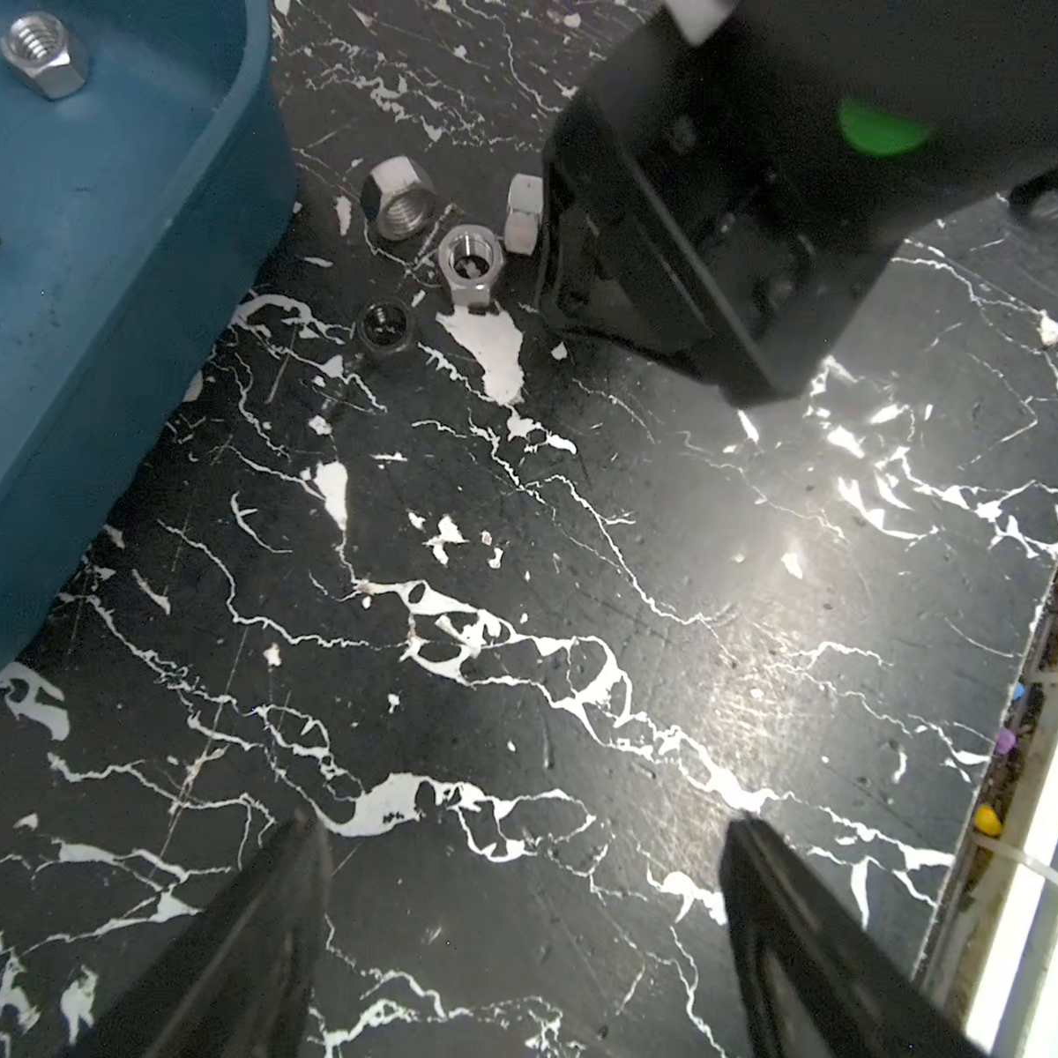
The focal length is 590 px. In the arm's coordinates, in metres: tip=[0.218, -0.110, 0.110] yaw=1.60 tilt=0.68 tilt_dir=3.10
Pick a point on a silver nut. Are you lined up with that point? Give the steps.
Silver nut: pixel (398, 196)
Going straight down, the gripper lands at: (513, 746)
Offset right in the picture ≈ -0.040 m
Offset up in the picture ≈ 0.171 m
Picture right, in the arm's axes = (cos(yaw), sin(yaw)) = (cos(1.60), sin(1.60)) = (-0.029, 1.000)
Picture up, in the arm's axes = (-sin(yaw), cos(yaw)) = (-1.000, -0.029)
Move = offset right · picture right + offset up · picture up = -0.040 · (-0.029, 1.000) + 0.171 · (-1.000, -0.029) = (-0.170, -0.045) m
Goal = tip + move = (0.218, -0.110) + (-0.170, -0.045) = (0.048, -0.155) m
Distance to move = √((-0.170)² + (-0.045)²) = 0.176 m
Lined up (within 0.02 m)? 0.176 ≥ 0.02, so no
